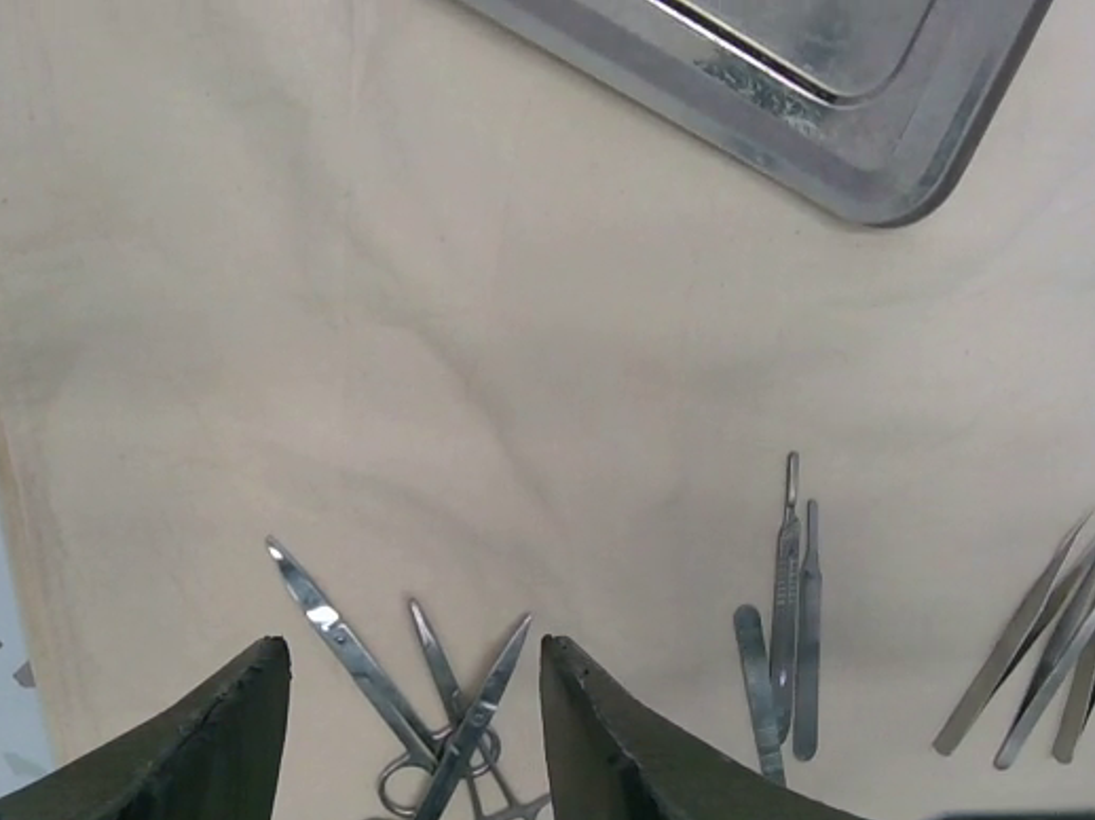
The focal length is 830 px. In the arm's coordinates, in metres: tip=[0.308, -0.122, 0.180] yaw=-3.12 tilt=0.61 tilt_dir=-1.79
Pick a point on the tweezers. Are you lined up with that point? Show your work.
Tweezers: at (1032, 616)
Spot straight below the gripper: (360, 465)
Offset right in the picture ≈ 0.311 m
Offset up in the picture ≈ -0.079 m
Picture right, in the arm's axes = (cos(yaw), sin(yaw)) = (cos(-3.12), sin(-3.12)) = (-1.000, -0.022)
Picture up, in the arm's axes = (-sin(yaw), cos(yaw)) = (0.022, -1.000)
Move = offset right * picture right + offset up * picture up = 0.311 * (-1.000, -0.022) + (-0.079) * (0.022, -1.000) = (-0.313, 0.072) m
Target = tip + move = (0.308, -0.122) + (-0.313, 0.072) = (-0.005, -0.050) m
Distance to move = sqrt((-0.313)^2 + 0.072^2) = 0.321 m
Lined up (within 0.02 m)? 0.321 >= 0.02, so no
